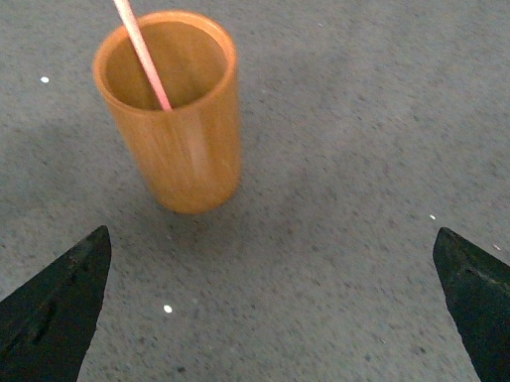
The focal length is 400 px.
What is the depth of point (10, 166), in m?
0.33
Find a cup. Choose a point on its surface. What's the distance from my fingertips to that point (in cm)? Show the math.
Where the fingertips would meet: at (263, 237), depth ≈ 10.0 cm
Cup: at (186, 146), depth ≈ 21.6 cm
Ahead = object depth - fingertip depth = 21.6 - 10.0 = 11.6 cm
Right of the fingertips ≈ -3.3 cm
Down from the fingertips ≈ -2.4 cm
Distance = √(ahead² + right² + down²) = √(11.6² + (-3.3)² + (-2.4)²) = 12.3 cm
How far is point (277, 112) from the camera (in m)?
0.35
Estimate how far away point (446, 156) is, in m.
0.33
